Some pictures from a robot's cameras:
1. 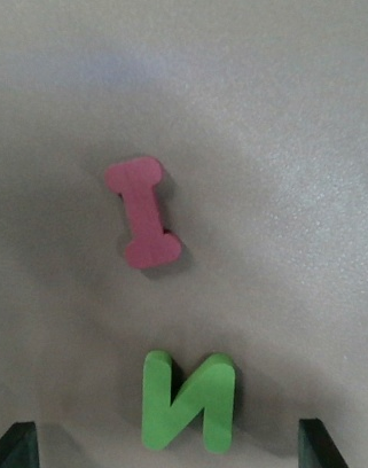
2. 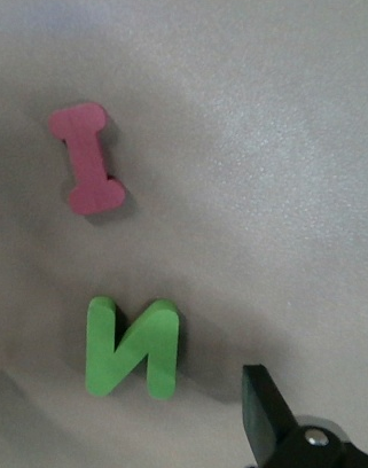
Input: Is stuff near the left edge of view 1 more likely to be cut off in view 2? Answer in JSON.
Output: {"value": "yes"}
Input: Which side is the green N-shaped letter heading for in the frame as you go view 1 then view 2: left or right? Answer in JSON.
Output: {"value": "left"}
